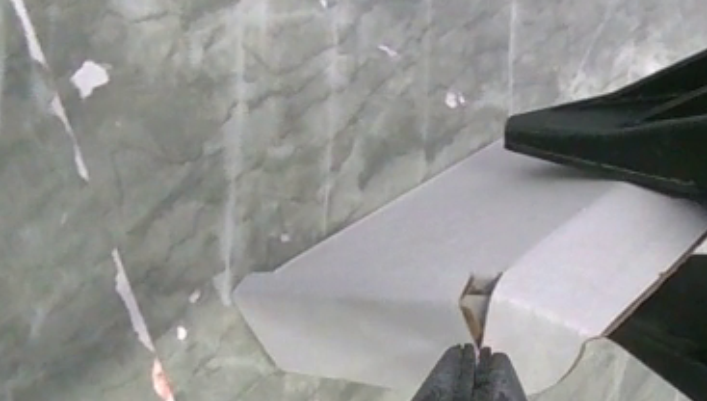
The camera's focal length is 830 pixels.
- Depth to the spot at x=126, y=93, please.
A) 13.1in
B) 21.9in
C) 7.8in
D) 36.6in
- C)
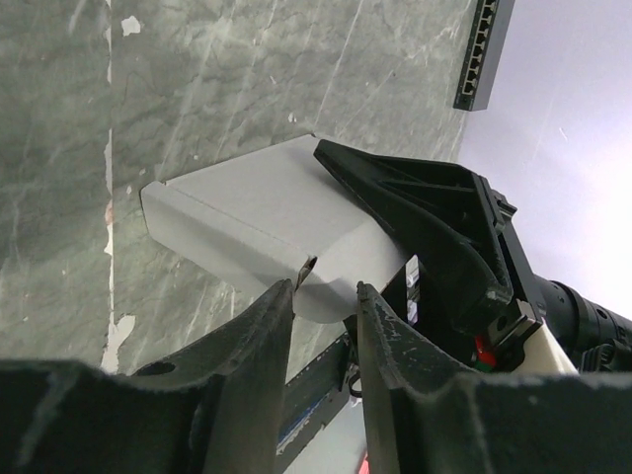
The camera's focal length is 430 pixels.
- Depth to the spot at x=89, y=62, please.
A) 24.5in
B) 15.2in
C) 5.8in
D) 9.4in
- C)
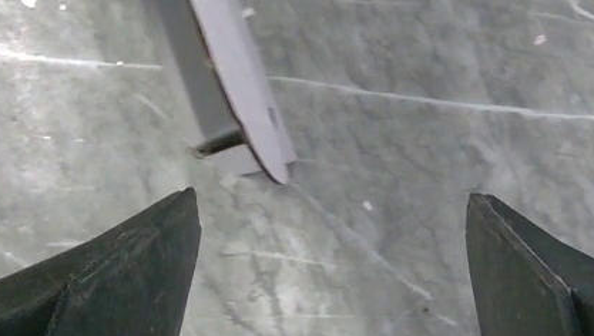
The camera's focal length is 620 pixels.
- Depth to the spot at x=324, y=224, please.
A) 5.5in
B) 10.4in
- B)
